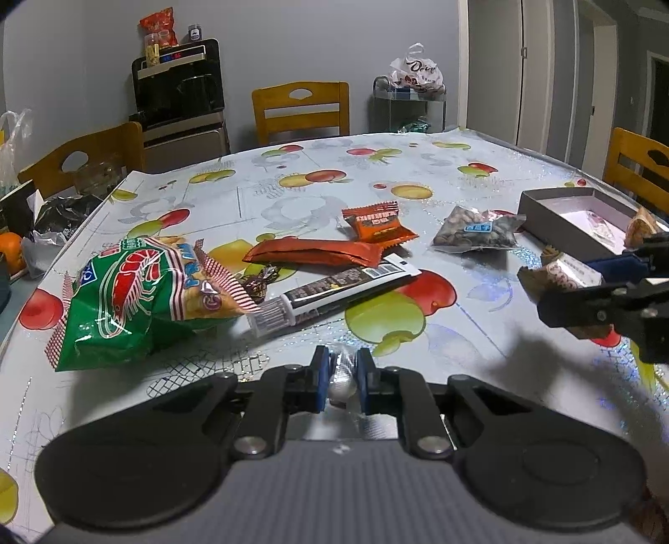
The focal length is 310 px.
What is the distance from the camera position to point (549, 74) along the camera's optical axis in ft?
5.012

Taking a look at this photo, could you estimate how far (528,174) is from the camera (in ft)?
1.536

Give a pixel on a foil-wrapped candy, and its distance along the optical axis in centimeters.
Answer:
(261, 280), 23.1 centimeters

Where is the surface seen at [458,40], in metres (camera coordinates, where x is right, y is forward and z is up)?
(0.689, 1.302, 1.383)

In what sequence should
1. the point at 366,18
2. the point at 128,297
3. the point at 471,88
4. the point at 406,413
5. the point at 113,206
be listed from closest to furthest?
the point at 406,413 → the point at 128,297 → the point at 113,206 → the point at 366,18 → the point at 471,88

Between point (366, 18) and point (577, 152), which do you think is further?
point (577, 152)

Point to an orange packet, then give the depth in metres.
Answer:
[379,224], 0.273 metres

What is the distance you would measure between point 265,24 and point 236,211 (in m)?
1.293

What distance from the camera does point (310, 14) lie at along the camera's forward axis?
1.061 metres

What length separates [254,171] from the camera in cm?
49.9

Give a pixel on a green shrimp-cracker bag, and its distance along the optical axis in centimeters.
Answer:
(138, 297), 14.5 centimeters

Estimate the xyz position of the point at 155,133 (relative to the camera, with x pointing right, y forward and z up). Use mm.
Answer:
(-681, 910, 540)

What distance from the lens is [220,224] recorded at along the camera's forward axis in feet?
1.104

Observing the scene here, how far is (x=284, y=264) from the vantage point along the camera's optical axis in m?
0.265

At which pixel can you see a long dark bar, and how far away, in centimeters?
(335, 293), 20.5 centimeters

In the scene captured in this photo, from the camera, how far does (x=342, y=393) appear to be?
0.413ft

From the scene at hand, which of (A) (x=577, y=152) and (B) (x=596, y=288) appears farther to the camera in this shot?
(A) (x=577, y=152)

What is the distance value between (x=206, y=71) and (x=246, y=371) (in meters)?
1.386

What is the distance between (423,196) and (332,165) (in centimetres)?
19.2

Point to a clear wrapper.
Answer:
(342, 377)

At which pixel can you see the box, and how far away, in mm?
(556,217), 248 mm

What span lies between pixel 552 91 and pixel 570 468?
8.676ft

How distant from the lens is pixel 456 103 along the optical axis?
1.545m
